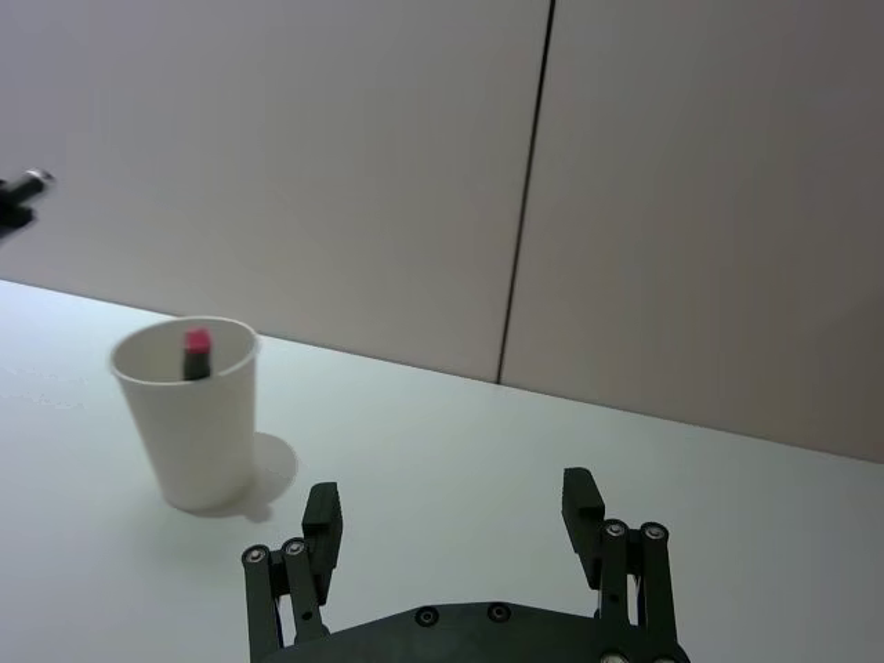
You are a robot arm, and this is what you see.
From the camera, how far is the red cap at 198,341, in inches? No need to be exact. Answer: 12
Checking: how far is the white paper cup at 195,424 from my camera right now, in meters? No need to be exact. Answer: 0.33
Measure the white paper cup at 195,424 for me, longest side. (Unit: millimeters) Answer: 132
